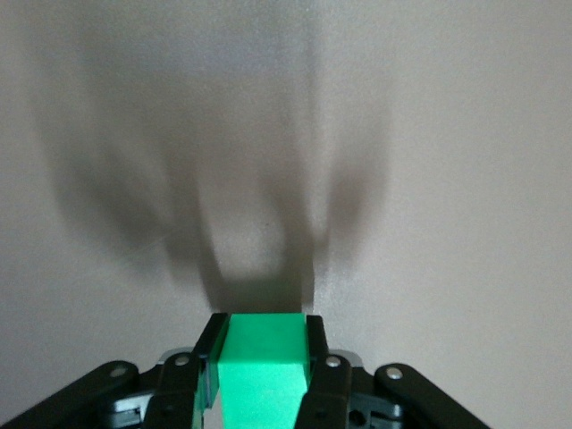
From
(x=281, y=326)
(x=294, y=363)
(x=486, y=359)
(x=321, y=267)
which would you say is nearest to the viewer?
(x=294, y=363)

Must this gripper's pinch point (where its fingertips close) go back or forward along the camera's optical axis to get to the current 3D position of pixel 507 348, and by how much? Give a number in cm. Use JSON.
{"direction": "forward", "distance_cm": 1.9}

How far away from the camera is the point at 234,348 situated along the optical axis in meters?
0.132

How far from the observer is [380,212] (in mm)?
155

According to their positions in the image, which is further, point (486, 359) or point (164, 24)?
point (486, 359)

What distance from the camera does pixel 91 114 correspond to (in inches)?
5.41

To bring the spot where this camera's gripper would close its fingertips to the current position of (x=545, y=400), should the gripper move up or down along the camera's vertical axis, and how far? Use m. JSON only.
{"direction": "down", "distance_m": 0.042}

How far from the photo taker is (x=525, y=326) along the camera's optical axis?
179mm

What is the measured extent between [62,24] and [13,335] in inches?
5.95

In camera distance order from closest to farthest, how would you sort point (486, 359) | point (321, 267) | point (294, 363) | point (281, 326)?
1. point (294, 363)
2. point (281, 326)
3. point (321, 267)
4. point (486, 359)

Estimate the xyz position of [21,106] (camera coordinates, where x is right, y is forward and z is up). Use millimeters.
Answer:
(-106, 136, 44)

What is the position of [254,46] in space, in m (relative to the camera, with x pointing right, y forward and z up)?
(-0.013, 0.130, 0.065)

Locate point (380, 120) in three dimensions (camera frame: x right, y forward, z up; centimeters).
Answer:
(3.7, 14.0, 4.0)

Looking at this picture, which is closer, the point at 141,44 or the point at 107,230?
the point at 141,44

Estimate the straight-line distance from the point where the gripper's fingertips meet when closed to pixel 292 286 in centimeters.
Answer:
3.2

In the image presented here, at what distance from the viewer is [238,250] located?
16.1 cm

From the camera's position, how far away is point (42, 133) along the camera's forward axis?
14.0 centimetres

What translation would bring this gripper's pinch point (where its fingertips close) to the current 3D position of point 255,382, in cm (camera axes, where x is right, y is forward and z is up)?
(-0.2, -4.0, 0.3)

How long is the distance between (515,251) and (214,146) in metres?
0.146

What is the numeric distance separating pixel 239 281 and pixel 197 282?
20 mm

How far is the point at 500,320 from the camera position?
177mm

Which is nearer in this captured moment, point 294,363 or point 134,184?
point 294,363

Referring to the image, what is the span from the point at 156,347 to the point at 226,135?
0.116 m

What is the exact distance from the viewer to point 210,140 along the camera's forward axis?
0.466 ft

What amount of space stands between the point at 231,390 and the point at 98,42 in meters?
0.138

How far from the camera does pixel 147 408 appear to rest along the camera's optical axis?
8.9cm

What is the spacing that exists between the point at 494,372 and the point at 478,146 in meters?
0.129
